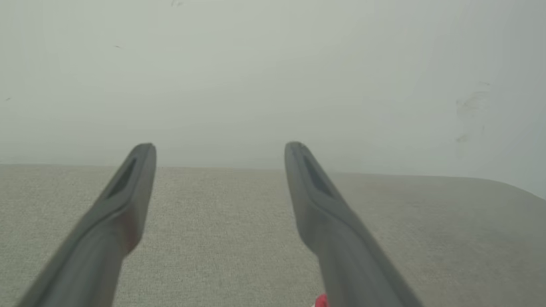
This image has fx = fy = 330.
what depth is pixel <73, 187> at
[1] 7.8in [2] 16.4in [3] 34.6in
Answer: [2]
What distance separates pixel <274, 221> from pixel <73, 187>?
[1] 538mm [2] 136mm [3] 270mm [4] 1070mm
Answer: [3]
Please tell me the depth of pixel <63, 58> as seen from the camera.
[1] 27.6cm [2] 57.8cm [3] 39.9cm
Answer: [2]
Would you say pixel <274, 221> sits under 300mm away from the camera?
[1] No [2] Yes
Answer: [1]
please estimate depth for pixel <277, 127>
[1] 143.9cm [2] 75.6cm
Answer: [2]
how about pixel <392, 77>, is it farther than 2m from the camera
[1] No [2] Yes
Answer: [1]
